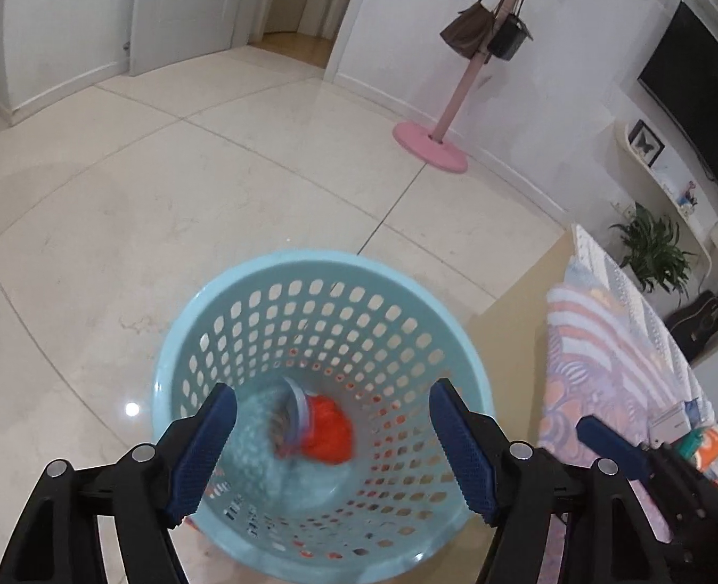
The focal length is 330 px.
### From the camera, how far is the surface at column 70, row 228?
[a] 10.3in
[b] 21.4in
b

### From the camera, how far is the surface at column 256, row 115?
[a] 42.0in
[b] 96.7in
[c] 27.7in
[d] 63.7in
a

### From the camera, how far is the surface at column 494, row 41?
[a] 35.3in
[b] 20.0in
a

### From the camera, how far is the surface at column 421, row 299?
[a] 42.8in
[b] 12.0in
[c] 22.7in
b

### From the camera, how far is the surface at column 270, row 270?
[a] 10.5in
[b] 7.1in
a

